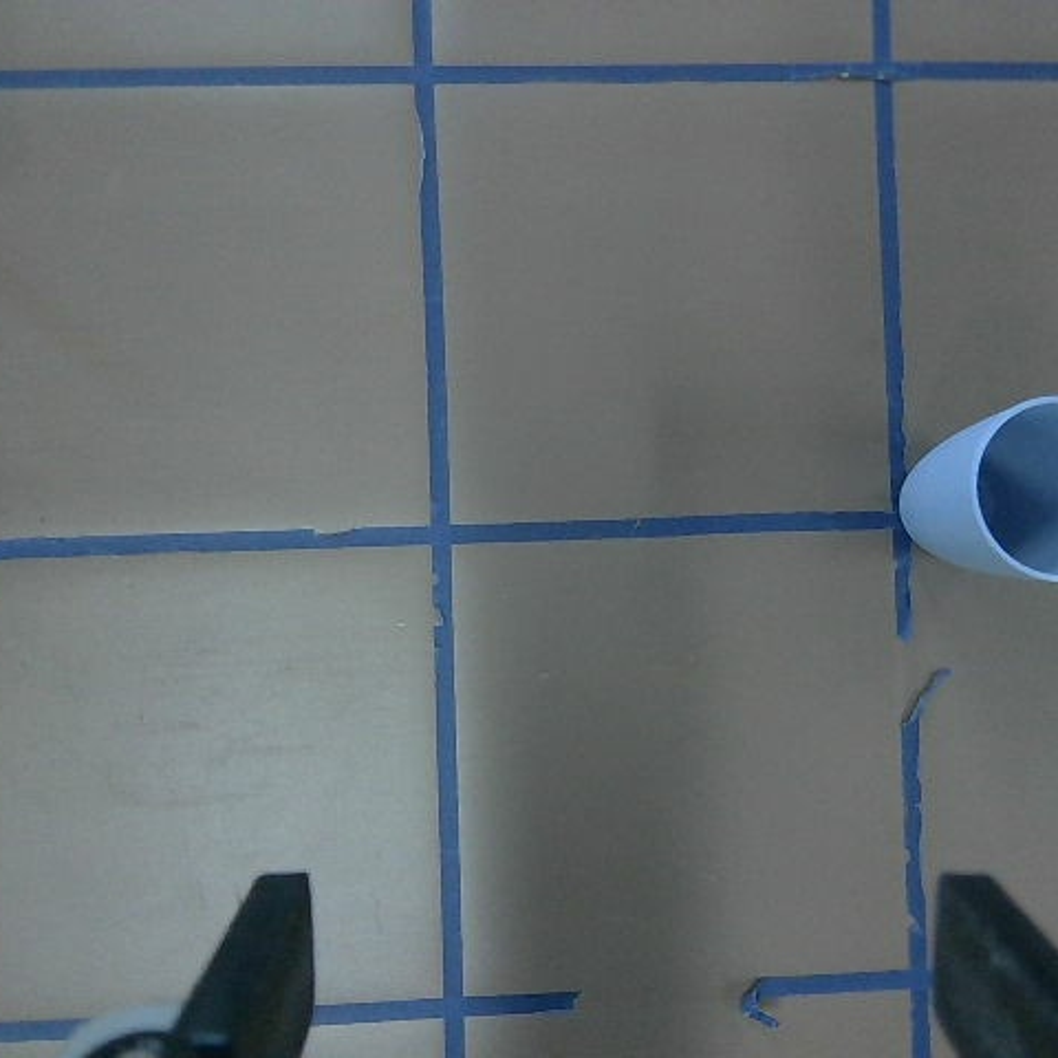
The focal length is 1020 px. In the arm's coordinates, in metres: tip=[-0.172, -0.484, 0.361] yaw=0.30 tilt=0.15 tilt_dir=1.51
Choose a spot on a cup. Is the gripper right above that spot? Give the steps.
Cup: pixel (1032, 494)
Spot straight below the gripper: (523, 673)
Gap right in the image ~ 0.250 m
Gap up in the image ~ 0.087 m
Image right, in the arm's axes = (cos(yaw), sin(yaw)) = (cos(0.30), sin(0.30)) = (0.955, 0.296)
Image up, in the arm's axes = (-sin(yaw), cos(yaw)) = (-0.296, 0.955)
Move = gap right * image right + gap up * image up = 0.250 * (0.955, 0.296) + 0.087 * (-0.296, 0.955) = (0.213, 0.157) m
Target = tip + move = (-0.172, -0.484) + (0.213, 0.157) = (0.041, -0.327) m
Distance to move = sqrt(0.213**2 + 0.157**2) = 0.265 m
Lined up (within 0.02 m)? 0.265 >= 0.02, so no
